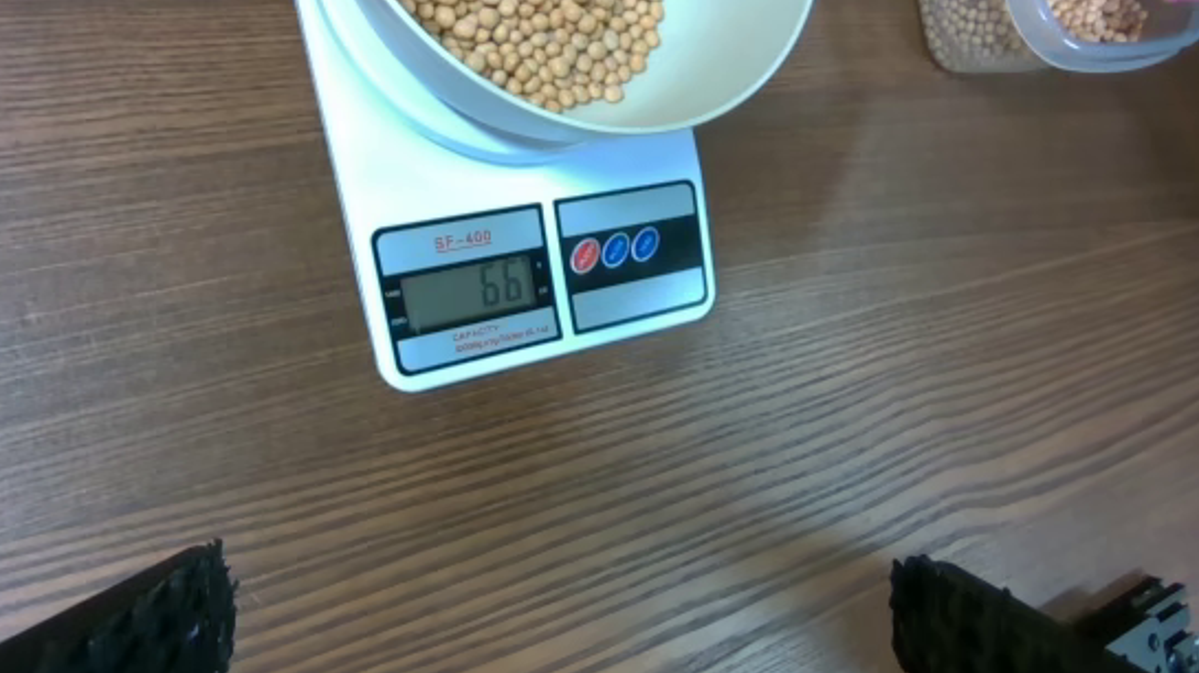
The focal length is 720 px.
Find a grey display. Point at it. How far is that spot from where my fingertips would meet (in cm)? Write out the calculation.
Where the fingertips would meet: pixel (574, 591), depth ~ 9.5 cm
Grey display: pixel (482, 291), depth ~ 27.7 cm
Ahead = object depth - fingertip depth = 27.7 - 9.5 = 18.2 cm
Right of the fingertips ~ -3.7 cm
Down from the fingertips ~ -5.2 cm
Straight-line distance = sqrt(ahead**2 + right**2 + down**2) = sqrt(18.2**2 + (-3.7)**2 + (-5.2)**2) = 19.3 cm
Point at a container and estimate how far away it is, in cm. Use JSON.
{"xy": [997, 31], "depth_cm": 35.5}
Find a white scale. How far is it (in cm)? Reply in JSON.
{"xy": [531, 247], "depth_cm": 28.3}
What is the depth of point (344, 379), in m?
0.272
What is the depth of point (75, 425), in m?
0.237
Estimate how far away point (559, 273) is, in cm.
28.9
